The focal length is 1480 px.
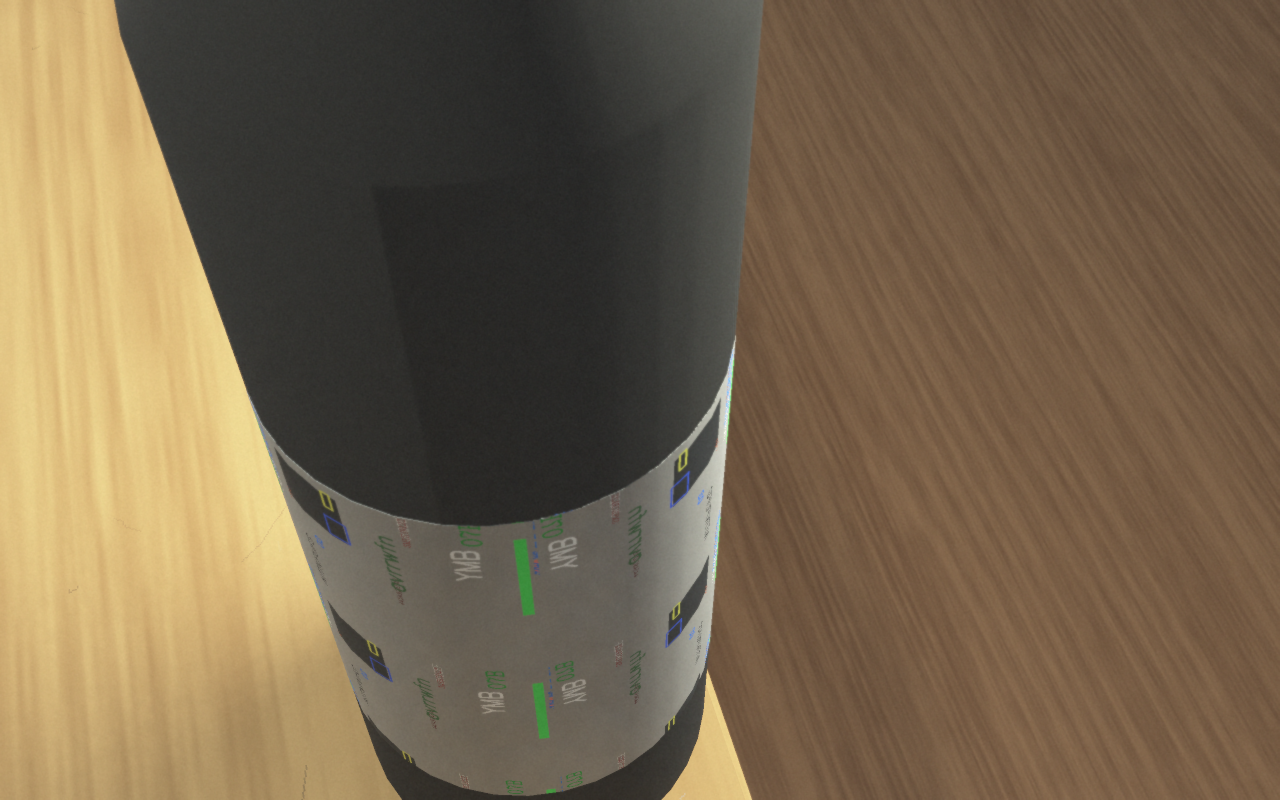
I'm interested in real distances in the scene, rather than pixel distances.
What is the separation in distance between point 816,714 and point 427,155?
44.74 inches

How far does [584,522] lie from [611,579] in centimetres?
2.3

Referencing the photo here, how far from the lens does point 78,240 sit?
1.588ft

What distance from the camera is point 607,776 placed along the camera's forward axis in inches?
13.19

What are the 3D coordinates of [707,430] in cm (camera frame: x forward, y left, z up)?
(25.7, -1.2, -0.5)

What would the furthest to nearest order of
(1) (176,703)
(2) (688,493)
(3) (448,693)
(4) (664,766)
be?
(1) (176,703), (4) (664,766), (3) (448,693), (2) (688,493)

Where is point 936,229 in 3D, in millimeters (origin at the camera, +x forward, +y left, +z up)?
(1588, -317, 183)

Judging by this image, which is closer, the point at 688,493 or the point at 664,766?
the point at 688,493

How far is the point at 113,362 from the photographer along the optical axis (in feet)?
1.491

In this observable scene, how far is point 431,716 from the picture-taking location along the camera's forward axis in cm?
30.5

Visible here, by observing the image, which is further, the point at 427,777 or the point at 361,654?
the point at 427,777

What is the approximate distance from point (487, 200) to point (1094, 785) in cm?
116.4

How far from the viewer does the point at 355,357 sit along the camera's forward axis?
8.12 inches

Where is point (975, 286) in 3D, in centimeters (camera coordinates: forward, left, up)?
(154.1, -34.9, 11.8)

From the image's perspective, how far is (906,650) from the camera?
1294 millimetres

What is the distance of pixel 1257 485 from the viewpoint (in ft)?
4.579

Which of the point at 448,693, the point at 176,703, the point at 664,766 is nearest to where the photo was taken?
the point at 448,693

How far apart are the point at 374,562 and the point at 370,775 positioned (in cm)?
13.9

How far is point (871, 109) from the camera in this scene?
169.8cm

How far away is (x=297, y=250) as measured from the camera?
19.1cm

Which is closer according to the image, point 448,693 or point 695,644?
point 448,693

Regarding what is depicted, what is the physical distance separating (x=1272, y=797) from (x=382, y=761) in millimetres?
1058

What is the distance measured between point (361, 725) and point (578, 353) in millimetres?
207
